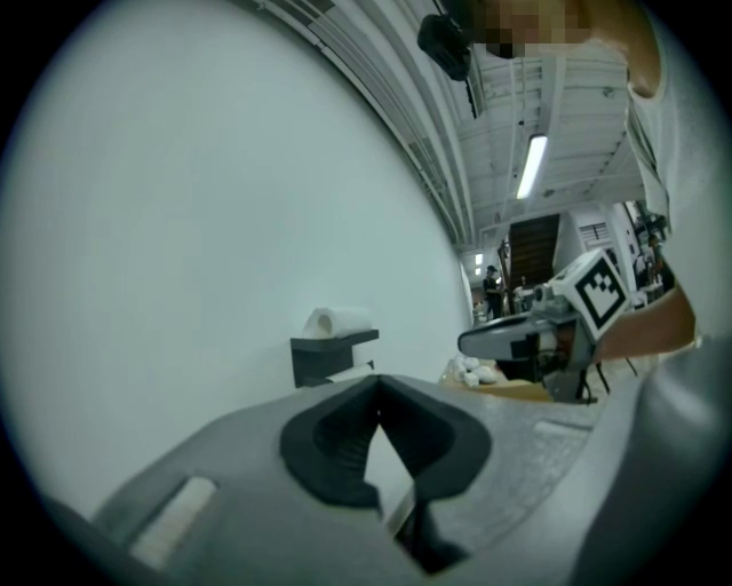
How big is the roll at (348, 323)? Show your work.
True size ≈ 12.5 cm
Endpoints: (307, 323), (372, 323)
Size in the image = 372 - 307 = 65 px
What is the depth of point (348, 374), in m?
0.286
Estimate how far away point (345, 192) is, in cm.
52.7
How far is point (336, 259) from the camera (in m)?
0.438
